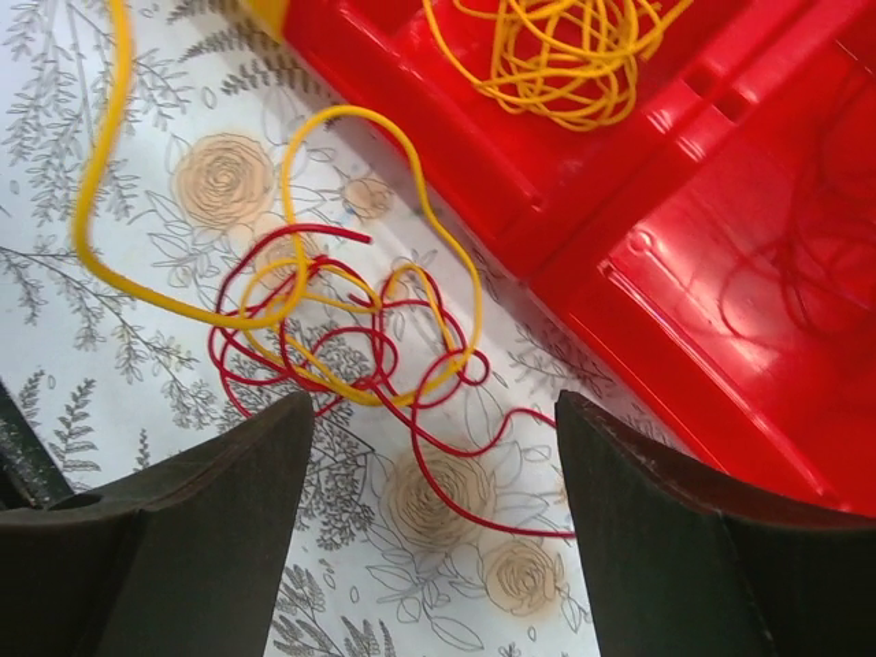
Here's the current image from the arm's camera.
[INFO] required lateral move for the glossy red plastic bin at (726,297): right
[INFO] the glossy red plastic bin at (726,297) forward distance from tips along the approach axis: 2.4 in
